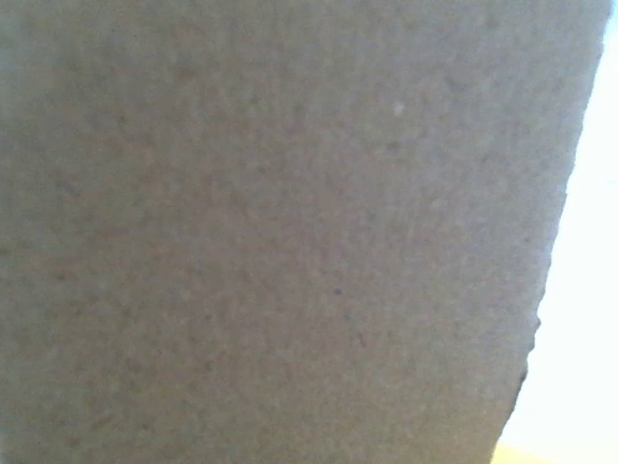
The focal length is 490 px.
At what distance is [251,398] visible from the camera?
52mm

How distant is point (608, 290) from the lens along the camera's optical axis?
25.5 cm

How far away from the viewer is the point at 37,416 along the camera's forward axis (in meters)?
0.04

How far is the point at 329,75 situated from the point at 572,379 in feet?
1.02

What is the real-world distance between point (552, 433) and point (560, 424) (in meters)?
0.01

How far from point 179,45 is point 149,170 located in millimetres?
11

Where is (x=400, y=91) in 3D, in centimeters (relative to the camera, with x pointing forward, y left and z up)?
(5.0, -0.9, 1.4)

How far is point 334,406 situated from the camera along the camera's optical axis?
5.6 centimetres

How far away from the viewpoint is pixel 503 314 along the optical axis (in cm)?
6.1

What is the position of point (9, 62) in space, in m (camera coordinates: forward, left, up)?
(0.038, 0.024, 0.014)

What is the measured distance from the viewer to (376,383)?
5.8 centimetres

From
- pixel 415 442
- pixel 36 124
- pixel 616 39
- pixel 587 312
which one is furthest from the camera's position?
pixel 587 312

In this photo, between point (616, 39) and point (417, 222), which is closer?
point (417, 222)

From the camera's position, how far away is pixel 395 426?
2.34 inches

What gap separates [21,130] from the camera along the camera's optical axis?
1.58 inches

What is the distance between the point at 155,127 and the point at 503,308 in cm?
4.6

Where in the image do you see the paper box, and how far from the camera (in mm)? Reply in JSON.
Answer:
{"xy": [258, 266], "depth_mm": 50}

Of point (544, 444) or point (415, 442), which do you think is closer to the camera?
point (415, 442)
